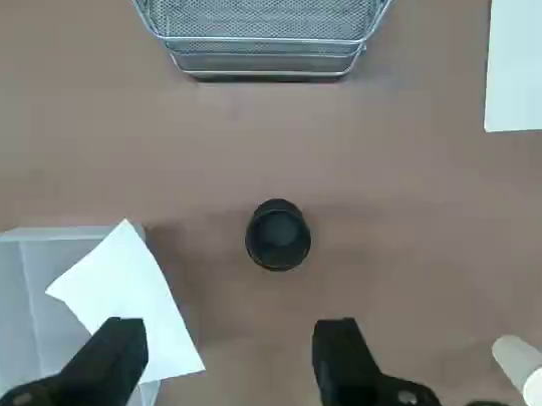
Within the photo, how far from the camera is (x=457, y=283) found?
2.109ft

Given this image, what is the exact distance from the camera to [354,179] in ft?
2.01

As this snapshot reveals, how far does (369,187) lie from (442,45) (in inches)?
9.11

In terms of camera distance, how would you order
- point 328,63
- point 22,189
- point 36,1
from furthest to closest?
point 22,189, point 36,1, point 328,63

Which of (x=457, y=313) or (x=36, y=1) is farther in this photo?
(x=457, y=313)

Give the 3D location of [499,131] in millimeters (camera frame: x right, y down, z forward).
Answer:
(345, -108, 596)

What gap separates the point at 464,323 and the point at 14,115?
0.81 meters

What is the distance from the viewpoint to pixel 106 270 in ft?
1.78

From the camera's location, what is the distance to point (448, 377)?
2.218 ft

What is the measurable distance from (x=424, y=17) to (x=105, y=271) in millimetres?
586

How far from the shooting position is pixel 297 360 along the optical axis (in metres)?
0.67

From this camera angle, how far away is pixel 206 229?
629mm

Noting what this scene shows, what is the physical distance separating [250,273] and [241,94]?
0.939ft

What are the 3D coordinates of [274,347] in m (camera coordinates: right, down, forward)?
(0.005, 0.249, 0.667)

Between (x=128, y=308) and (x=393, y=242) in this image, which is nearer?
(x=128, y=308)

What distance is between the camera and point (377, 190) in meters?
0.61

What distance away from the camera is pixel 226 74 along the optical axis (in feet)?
1.85

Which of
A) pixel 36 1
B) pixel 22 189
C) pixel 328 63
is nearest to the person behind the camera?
pixel 328 63

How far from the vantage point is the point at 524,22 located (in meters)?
0.57

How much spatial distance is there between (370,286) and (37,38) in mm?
653

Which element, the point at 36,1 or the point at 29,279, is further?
the point at 29,279

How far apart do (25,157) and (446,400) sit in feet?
2.71

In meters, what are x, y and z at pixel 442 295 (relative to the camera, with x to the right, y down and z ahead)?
(0.281, 0.153, 0.647)
